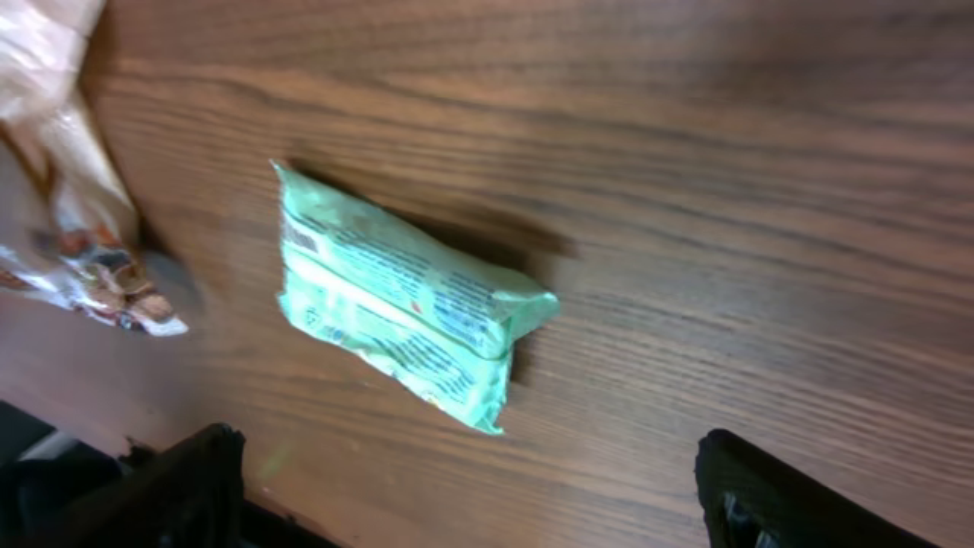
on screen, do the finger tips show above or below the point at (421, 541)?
above
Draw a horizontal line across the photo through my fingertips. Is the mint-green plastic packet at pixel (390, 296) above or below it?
above
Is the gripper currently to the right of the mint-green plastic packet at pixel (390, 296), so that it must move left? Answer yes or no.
yes
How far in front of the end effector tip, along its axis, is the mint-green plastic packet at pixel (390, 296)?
about 9.7 centimetres
